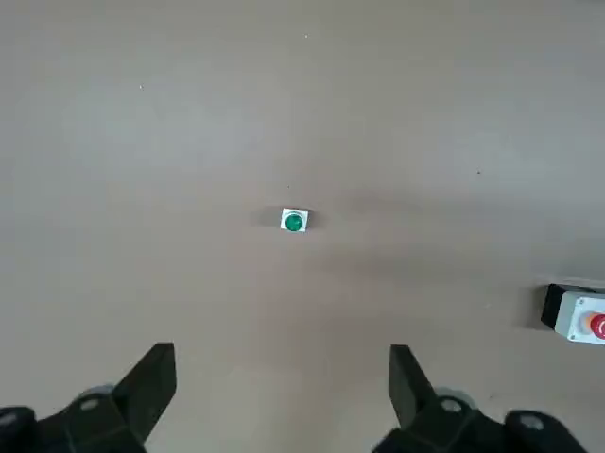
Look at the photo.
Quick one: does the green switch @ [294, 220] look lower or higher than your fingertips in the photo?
higher

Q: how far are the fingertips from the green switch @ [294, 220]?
approximately 0.364 m

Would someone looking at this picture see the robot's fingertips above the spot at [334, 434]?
yes

